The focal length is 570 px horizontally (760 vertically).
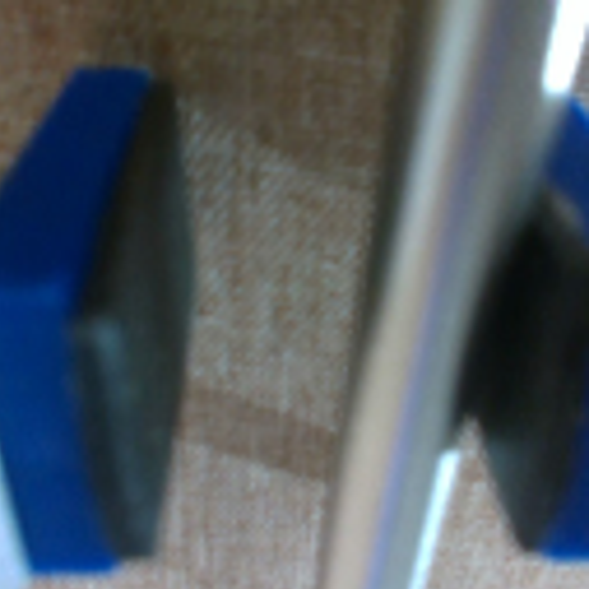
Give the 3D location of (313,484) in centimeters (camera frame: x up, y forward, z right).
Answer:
(-2.6, 10.3, 0.3)

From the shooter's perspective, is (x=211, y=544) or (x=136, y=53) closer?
(x=136, y=53)

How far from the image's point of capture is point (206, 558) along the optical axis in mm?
109

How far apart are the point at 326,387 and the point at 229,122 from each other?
0.037 meters

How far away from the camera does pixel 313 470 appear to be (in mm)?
102

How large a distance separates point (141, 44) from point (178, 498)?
0.195ft

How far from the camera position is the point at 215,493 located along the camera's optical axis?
0.340ft

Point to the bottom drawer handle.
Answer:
[424,280]

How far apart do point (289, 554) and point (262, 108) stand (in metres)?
0.064

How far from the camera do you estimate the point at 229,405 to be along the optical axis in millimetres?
97

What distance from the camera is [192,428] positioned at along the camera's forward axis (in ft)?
0.324

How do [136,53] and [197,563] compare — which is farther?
[197,563]

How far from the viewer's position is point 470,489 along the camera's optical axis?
0.348ft

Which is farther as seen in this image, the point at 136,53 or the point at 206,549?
the point at 206,549

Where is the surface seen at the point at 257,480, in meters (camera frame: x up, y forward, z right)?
(-0.025, 0.103, -0.007)

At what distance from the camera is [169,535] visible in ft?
0.352

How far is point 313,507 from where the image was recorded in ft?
0.346
